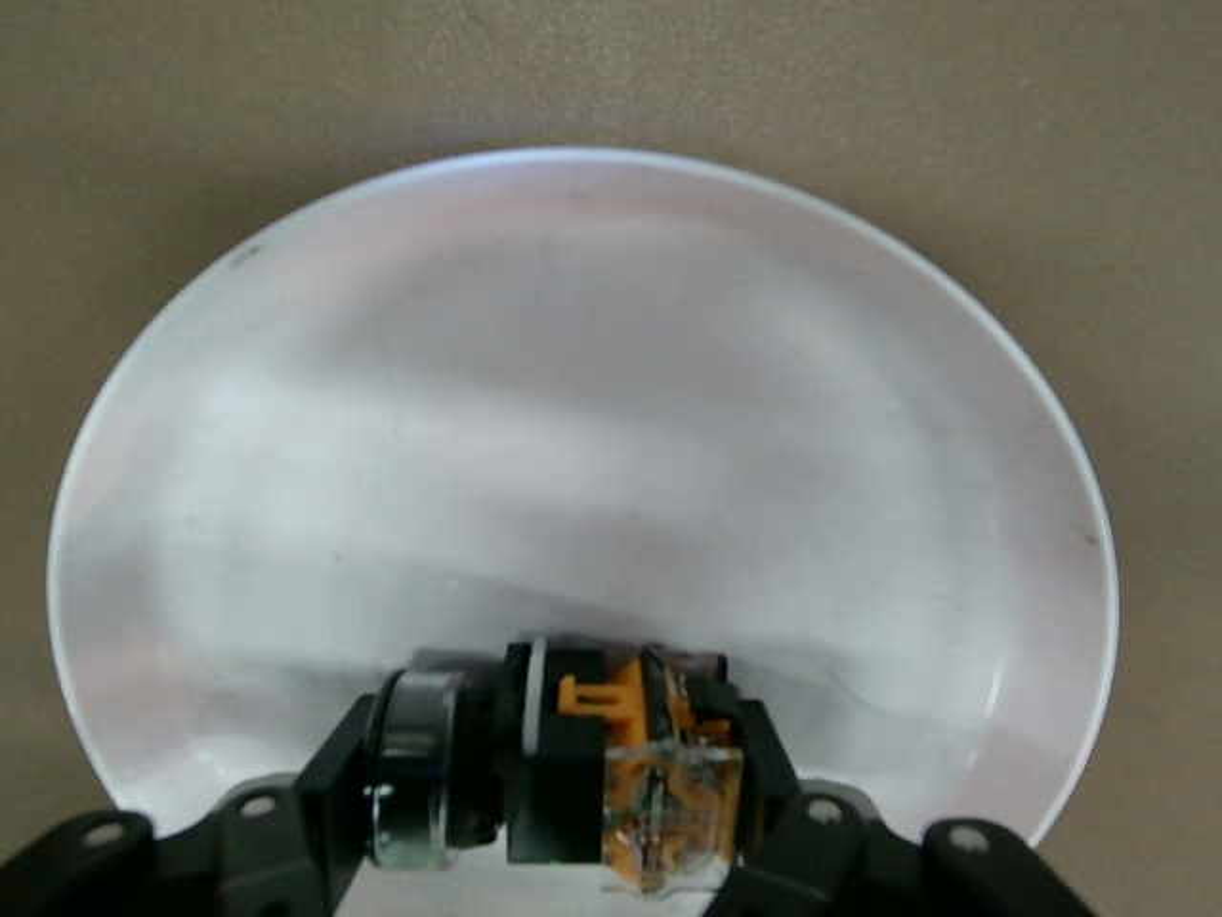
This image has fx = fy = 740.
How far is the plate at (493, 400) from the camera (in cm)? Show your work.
True span ≈ 16.6 cm
Opposite edges: (63, 487), (1101, 498)
Apparent span = √((1101 - 63)² + (498 - 487)²) = 1038 px
Depth = focal length × true span / apparent span = 740 × 16.6 / 1038 = 11.8 cm
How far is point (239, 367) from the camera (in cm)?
12.6
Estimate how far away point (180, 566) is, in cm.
14.1
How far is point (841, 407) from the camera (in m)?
0.128
